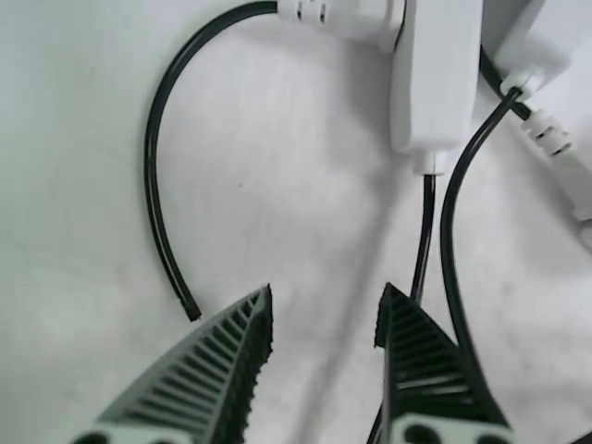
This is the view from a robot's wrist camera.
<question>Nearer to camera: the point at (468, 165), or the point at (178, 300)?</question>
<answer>the point at (468, 165)</answer>
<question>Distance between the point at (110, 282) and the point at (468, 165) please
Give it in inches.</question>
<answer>roughly 5.3 in</answer>
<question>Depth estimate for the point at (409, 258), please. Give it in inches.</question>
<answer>roughly 6.0 in</answer>
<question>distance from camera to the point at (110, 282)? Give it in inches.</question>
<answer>roughly 6.3 in</answer>
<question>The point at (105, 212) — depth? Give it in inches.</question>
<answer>roughly 6.2 in</answer>
